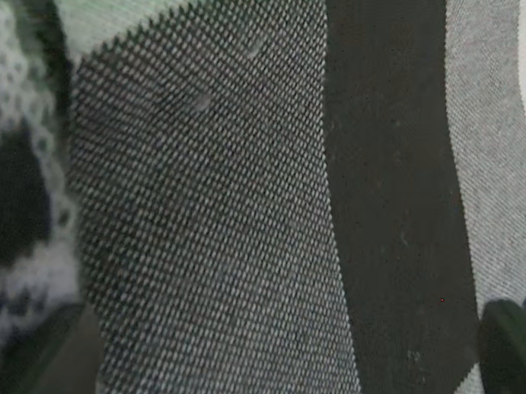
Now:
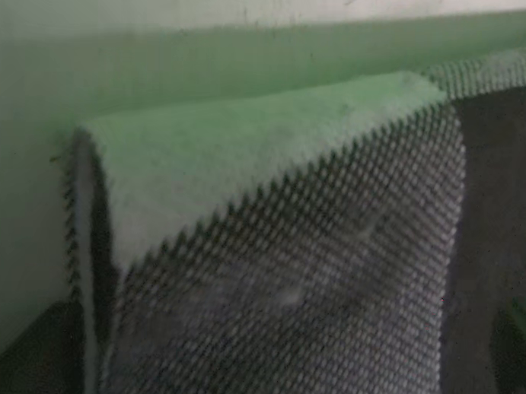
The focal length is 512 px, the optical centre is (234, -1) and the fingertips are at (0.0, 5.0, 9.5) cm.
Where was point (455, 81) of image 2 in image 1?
out of view
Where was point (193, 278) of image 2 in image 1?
[128, 74]
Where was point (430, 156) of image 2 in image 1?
[298, 0]
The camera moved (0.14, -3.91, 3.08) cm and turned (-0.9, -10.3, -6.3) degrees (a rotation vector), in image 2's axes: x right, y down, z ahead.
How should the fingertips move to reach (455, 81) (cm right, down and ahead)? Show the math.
Same point in image 1: out of view, so can't triangulate
Depth ≈ 13.1 cm
Right of the camera = (x − centre x) × depth / focal length = (455 − 234) × 13.1 / 512 = 5.7 cm
Down from the camera = (y − centre y) × depth / focal length = (81 − (-1)) × 13.1 / 512 = 2.1 cm
From the fingertips = (right, down, depth) − fingertips = (5.7, 2.1, 13.1) − (0.0, 5.0, 9.5) = (5.7, -2.9, 3.6) cm
Between the fingers? no
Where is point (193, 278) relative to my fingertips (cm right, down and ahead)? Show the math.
Same point in image 1: (128, 74)
Lens distortion: small
With the camera's turn undone = (128, 74) rotated by (0.9, 10.3, 6.3) degrees = (215, 57)
Parallax in y = 57 − 278 = -221 px
Pixels from centre = 57 − (-1) = 58 px
Depth = (focal length × move down − pixels from centre × move ahead) / parallax = (512 × (-3.91) − 58 × 3.08) / (-221) = (-2001.92 − 178.64) / (-221) = -2180.56 / (-221) = 9.9 cm
Right of the camera ≈ -0.8 cm
Down from the camera ≈ 5.0 cm
From the fingertips = (right, down, depth) − fingertips = (-0.8, 5.0, 9.9) − (0.0, 5.0, 9.5) = (-0.8, 0.0, 0.4) cm
Between the fingers? yes
